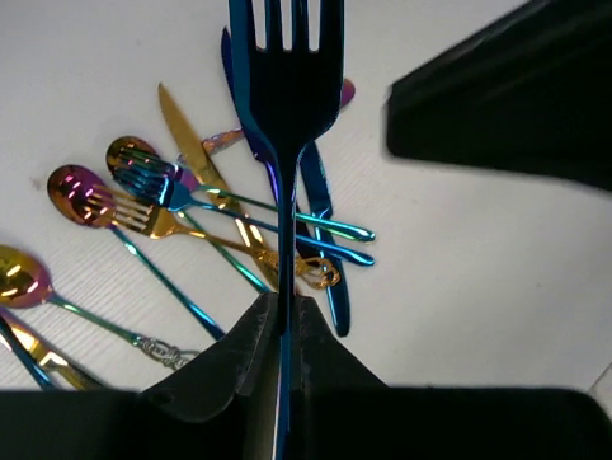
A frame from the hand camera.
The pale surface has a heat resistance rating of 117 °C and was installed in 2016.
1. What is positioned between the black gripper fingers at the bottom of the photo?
A dark blue fork is positioned between the black gripper fingers.
2. How far back from the lens is point (x=67, y=352)?
36.9 cm
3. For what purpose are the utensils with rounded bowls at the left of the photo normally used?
They are normally used for scooping, stirring and eating food.
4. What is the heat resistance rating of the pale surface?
The heat resistance rating of the pale surface is 117 °C.
5. Please compute the straight-line distance between the dark blue fork at (x=283, y=78) and point (x=431, y=301).
33.7 cm
6. what is distance of the dark blue fork at (x=283, y=78) to the camera
11.0 cm
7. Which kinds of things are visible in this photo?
Metallic forks, spoons and knives are visible on a pale surface, along with black gripper parts.
8. Between point (x=225, y=217) and point (x=413, y=121), which is nearer the lens?
Point (x=413, y=121)
